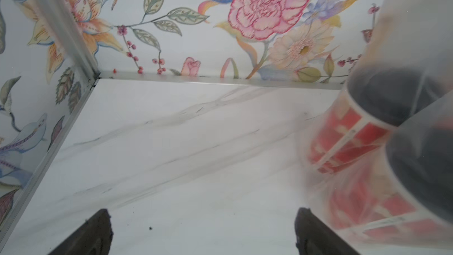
> How far laterally do the gripper fingers have to travel to be aligned with the black-lidded bag at (372, 139)?
Options: right by 0.20 m | left by 0.20 m
right by 0.20 m
> Measured only along the gripper's pointing direction, how far away from the fingertips is the black-lidded bag at (372, 139)?
Options: 0.12 m | 0.49 m | 0.24 m
0.12 m
